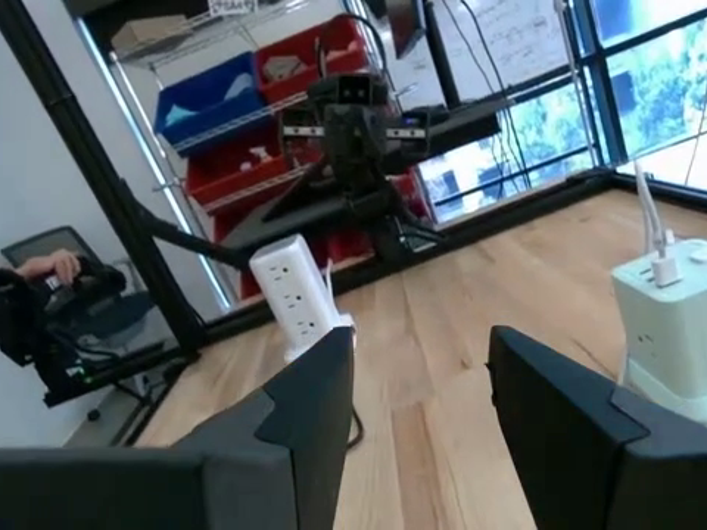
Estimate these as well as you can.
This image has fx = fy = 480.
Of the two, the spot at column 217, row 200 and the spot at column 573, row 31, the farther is the spot at column 573, row 31.
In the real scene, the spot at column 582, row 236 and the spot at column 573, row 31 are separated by three thousand one hundred ninety-four millimetres, point to point.
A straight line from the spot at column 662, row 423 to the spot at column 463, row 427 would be three hundred twenty-seven millimetres long.
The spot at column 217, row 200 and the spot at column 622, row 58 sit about two thousand nine hundred thirty millimetres from each other.
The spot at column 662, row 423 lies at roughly sixty-one millimetres from the camera.
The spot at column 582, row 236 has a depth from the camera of six hundred eight millimetres.
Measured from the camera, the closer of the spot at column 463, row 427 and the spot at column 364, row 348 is the spot at column 463, row 427.
